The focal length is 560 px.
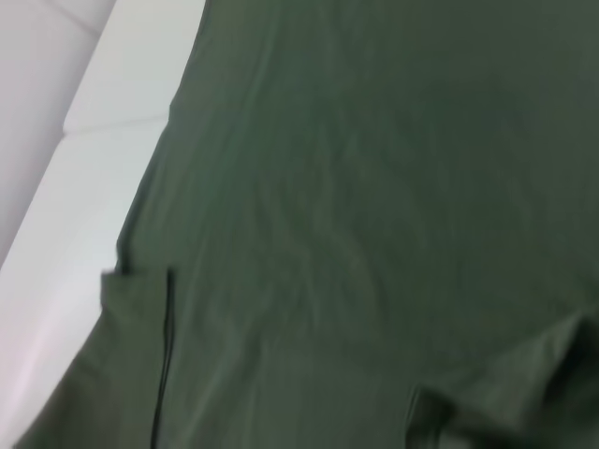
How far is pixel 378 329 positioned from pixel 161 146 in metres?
0.370

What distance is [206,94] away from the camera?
0.609 metres

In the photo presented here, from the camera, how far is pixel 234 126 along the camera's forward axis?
551 millimetres

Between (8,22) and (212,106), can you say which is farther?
(8,22)

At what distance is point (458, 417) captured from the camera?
0.999 ft

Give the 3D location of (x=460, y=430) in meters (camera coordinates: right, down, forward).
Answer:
(0.082, 0.107, 0.301)

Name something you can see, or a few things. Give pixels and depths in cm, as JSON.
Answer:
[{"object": "olive cloth", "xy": [374, 186], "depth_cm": 40.7}]

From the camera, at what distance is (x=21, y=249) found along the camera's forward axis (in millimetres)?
759

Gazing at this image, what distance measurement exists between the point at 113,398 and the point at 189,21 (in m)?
0.457

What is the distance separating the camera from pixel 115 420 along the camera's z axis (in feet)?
1.587

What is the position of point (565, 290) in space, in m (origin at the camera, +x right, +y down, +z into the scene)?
(0.135, 0.033, 0.296)

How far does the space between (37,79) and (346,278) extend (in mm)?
677

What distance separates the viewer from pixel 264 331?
1.369ft

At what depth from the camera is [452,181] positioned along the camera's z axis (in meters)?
0.367

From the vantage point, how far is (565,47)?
1.163 feet

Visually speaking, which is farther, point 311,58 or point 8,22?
point 8,22

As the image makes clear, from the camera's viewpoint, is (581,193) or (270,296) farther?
(270,296)

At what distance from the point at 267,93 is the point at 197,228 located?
0.145m
